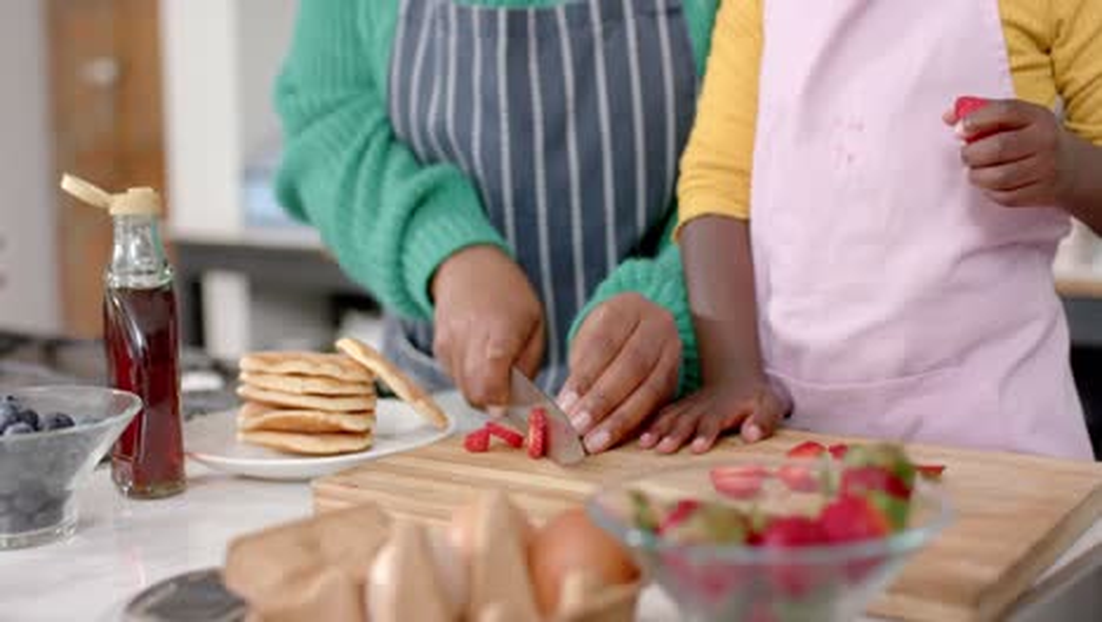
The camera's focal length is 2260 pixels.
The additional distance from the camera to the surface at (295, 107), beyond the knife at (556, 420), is 1.6 ft.
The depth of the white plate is 5.1 ft.
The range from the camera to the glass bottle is 5.0 ft.
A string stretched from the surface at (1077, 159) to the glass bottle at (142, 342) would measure 2.1 ft.
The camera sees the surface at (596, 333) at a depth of 5.4 ft.
